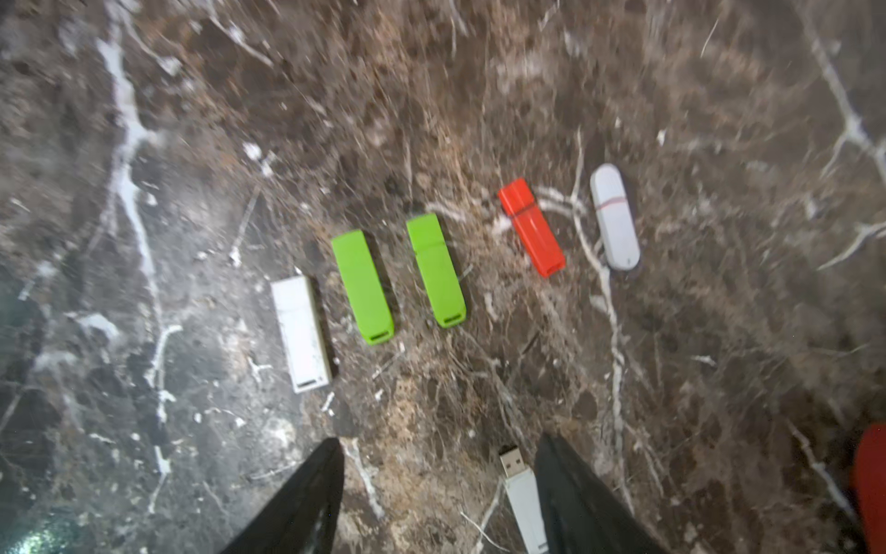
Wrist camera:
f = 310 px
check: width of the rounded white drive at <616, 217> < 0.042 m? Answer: Yes
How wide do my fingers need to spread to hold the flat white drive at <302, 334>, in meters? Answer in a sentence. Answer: That'd be about 0.020 m.
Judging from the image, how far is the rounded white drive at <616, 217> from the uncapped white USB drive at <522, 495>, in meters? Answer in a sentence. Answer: It comes to 0.160 m.
